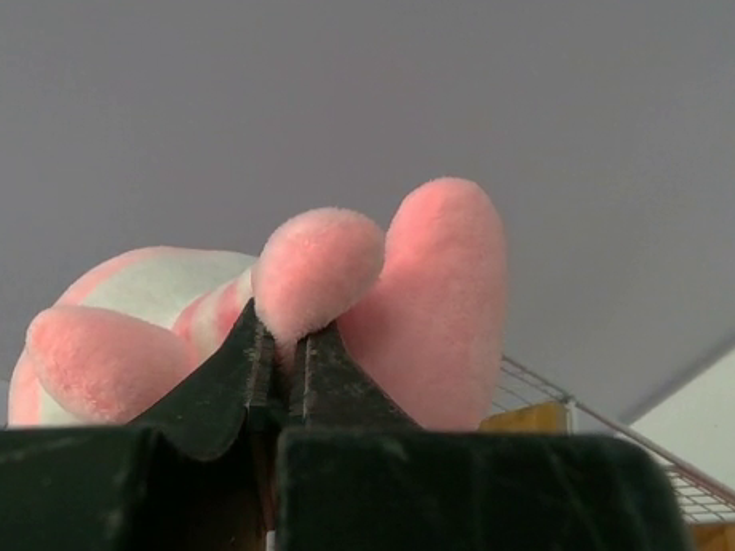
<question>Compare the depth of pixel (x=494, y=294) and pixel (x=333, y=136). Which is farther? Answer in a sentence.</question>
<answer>Measured from the camera, the farther of pixel (x=494, y=294) and pixel (x=333, y=136) is pixel (x=333, y=136).</answer>
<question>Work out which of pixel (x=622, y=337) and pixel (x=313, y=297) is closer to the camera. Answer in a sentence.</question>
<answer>Between pixel (x=622, y=337) and pixel (x=313, y=297), the one that comes first in depth is pixel (x=313, y=297).</answer>
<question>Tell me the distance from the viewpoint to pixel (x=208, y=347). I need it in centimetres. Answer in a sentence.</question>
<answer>The depth of pixel (x=208, y=347) is 13.8 cm.</answer>
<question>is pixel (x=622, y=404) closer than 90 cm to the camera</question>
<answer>yes</answer>
